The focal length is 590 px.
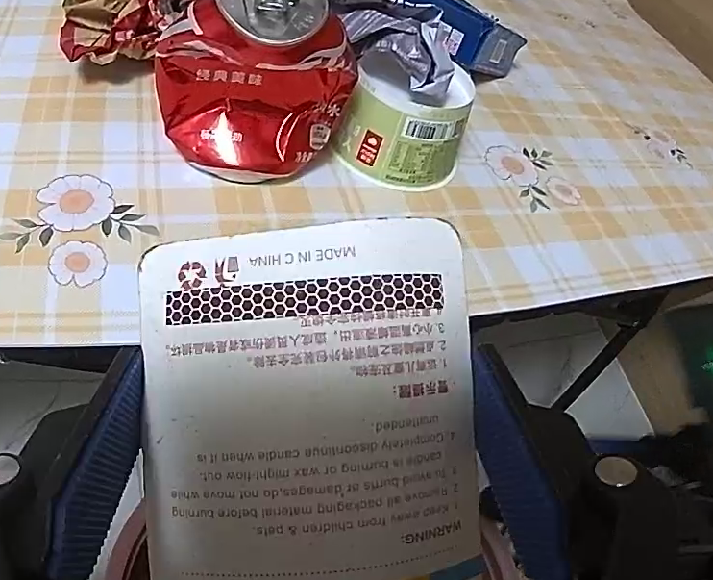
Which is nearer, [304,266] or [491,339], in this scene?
[304,266]

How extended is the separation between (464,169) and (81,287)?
0.237 meters

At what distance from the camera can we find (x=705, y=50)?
28.63 inches

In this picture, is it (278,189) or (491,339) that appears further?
(491,339)

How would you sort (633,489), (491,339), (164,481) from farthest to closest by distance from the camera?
(491,339) > (164,481) > (633,489)

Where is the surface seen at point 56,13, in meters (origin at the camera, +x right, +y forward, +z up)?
(-0.221, 0.360, 0.198)

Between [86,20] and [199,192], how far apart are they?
0.477 feet

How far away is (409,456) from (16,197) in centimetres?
23.7

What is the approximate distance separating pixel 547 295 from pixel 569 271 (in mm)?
30

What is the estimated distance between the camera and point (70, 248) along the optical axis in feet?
0.801

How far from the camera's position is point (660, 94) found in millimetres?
557

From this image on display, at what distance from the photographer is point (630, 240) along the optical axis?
364 millimetres

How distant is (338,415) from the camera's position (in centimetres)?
10.9

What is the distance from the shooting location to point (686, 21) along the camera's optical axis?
0.749 meters

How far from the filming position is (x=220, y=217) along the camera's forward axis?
28.1 cm

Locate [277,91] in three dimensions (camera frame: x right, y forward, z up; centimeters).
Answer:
(-3.9, 27.7, 9.7)

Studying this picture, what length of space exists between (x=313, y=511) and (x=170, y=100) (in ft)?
0.750

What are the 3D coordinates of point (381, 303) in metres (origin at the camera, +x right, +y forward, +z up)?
(0.005, 0.114, -0.003)

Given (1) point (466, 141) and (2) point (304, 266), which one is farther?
(1) point (466, 141)

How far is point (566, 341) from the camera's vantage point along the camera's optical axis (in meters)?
0.986

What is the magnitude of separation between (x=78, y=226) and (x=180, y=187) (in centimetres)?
5.8

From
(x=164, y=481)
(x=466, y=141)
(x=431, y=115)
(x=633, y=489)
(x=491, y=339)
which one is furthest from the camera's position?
(x=491, y=339)

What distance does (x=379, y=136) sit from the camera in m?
0.313
